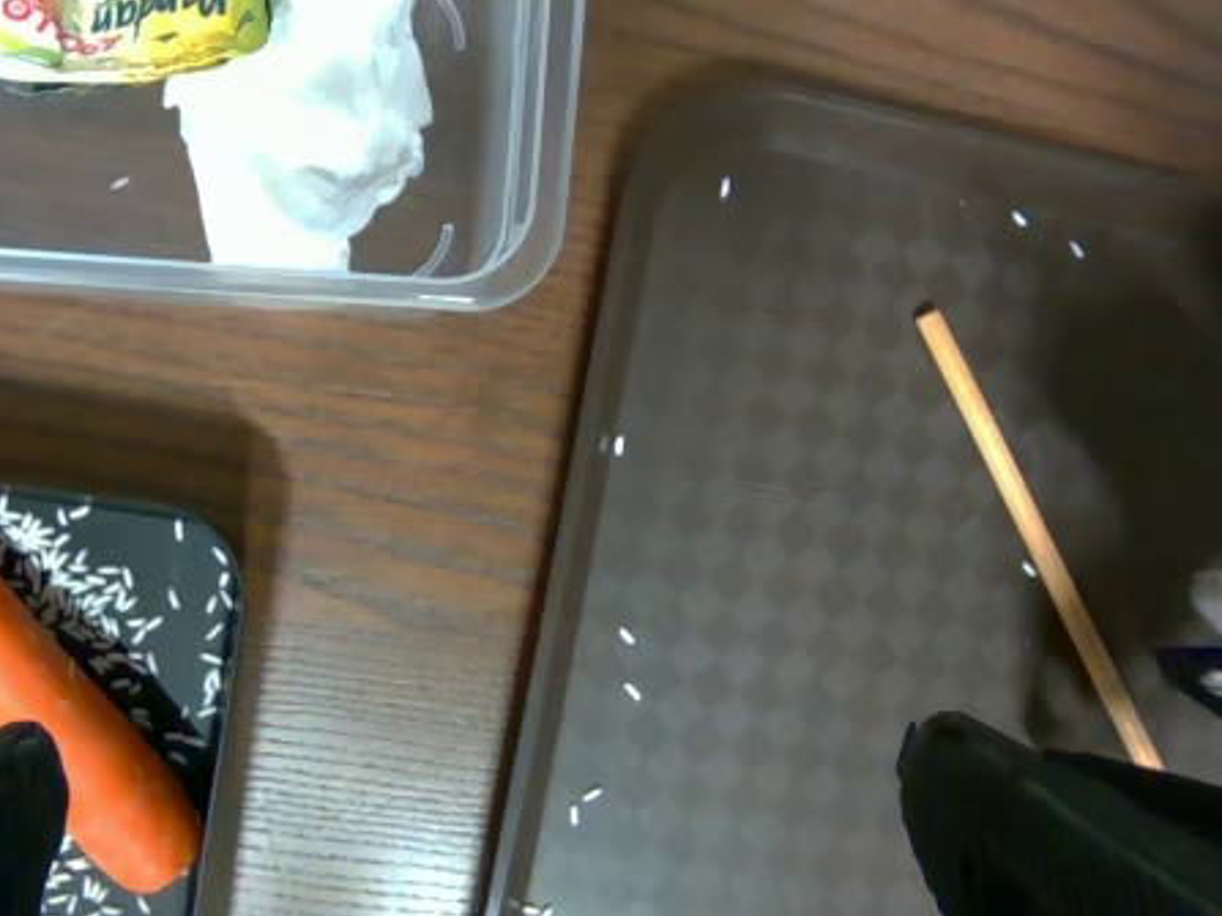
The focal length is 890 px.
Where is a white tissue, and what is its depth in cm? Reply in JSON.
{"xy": [304, 118], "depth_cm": 24.7}
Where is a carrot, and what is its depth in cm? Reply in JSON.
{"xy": [135, 821], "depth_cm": 24.6}
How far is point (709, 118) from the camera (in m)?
0.281
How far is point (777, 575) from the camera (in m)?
0.286
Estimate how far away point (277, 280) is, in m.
0.270
